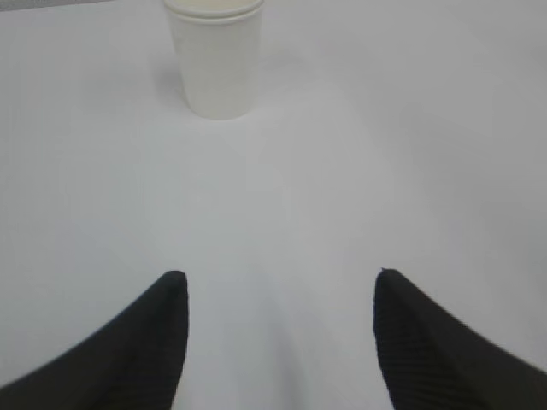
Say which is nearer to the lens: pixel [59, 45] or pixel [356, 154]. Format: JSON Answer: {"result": "pixel [356, 154]"}
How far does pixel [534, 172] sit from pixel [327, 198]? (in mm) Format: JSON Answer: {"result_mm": 144}
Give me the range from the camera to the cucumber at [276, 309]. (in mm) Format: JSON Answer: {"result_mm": null}
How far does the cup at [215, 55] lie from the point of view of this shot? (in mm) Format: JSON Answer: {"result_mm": 273}
